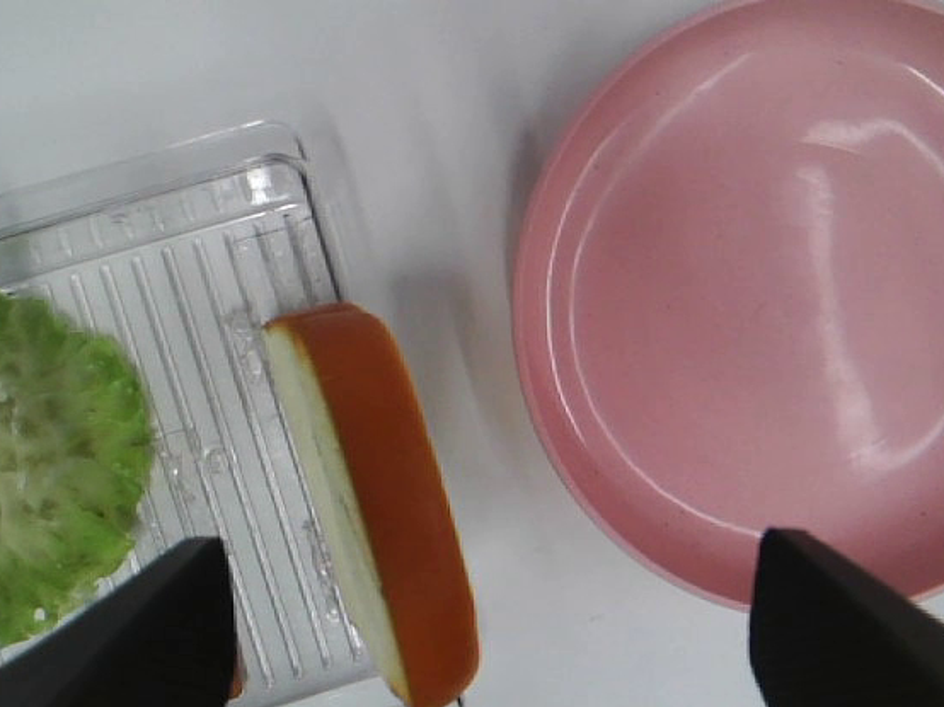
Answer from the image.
Relative to my gripper, is the tray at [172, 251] on the left or the right? left
Relative to my gripper, is the pink plate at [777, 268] on the left or the right? right
Forward distance along the approach axis, fingertips to the tray? A rough figure will do. 19 cm
if the hand moves 10 cm straight ahead, does it still fall short of the pink plate
(Y/N) Y
